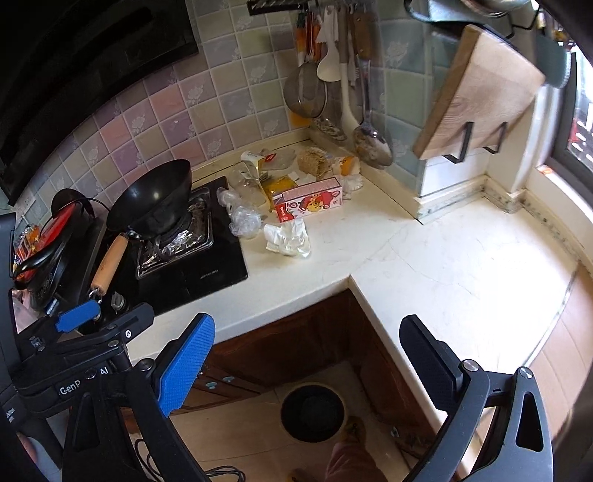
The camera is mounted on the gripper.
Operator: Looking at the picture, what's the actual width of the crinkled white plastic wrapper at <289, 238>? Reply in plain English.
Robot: Maybe 7.4 cm.
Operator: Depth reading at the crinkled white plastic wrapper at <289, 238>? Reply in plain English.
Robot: It's roughly 39.3 cm from the lens.
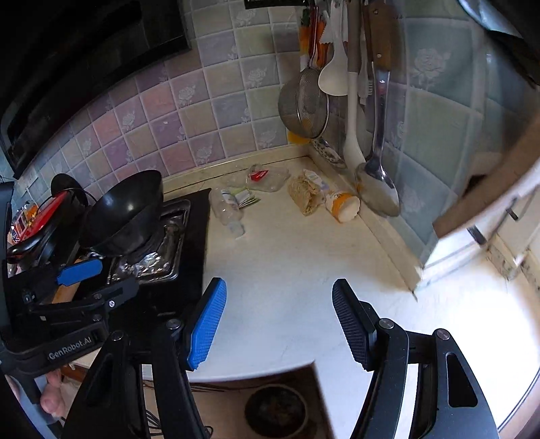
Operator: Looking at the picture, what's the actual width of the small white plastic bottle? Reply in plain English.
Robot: Maybe 5.5 cm.
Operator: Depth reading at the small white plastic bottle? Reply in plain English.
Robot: It's roughly 43.8 cm from the lens.
